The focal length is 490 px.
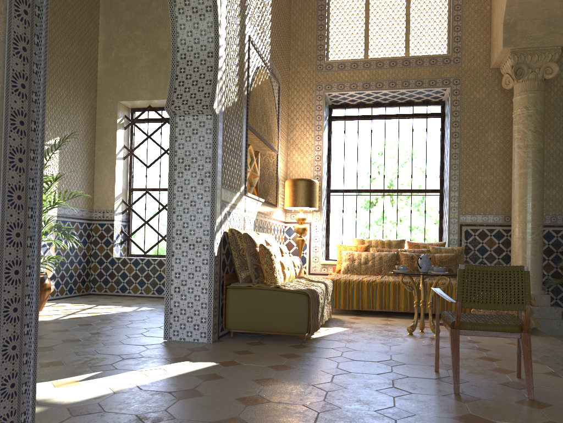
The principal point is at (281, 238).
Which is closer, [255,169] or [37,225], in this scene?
[37,225]

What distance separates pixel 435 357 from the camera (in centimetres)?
533

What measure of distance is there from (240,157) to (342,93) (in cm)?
467

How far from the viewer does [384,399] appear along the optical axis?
4.31 m

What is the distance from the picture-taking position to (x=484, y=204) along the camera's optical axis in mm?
10626

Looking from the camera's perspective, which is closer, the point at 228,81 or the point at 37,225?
the point at 37,225

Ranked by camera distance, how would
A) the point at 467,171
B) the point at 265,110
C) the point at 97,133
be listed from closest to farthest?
the point at 265,110 → the point at 467,171 → the point at 97,133

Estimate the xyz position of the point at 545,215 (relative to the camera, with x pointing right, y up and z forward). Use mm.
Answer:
(5613, 503, 10364)

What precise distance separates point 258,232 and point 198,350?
3.35 metres

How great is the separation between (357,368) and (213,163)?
325 centimetres

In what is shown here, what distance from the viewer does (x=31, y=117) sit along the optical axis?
3174mm

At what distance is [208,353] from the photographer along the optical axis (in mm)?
5991

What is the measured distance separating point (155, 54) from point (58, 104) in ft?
9.06

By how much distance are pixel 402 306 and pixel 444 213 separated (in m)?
3.01

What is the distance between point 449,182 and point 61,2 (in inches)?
383

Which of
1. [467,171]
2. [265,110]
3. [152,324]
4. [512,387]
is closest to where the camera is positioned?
[512,387]

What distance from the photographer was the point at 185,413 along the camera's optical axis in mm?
3825

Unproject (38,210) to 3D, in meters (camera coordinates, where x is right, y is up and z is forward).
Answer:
(-1.60, 0.18, 3.21)

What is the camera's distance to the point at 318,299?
7.21 meters

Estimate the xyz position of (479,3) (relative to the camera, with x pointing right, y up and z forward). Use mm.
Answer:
(4378, 5197, 10752)

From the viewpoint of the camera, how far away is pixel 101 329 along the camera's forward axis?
7458 millimetres

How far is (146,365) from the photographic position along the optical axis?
528cm

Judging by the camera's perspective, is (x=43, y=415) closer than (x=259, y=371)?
Yes
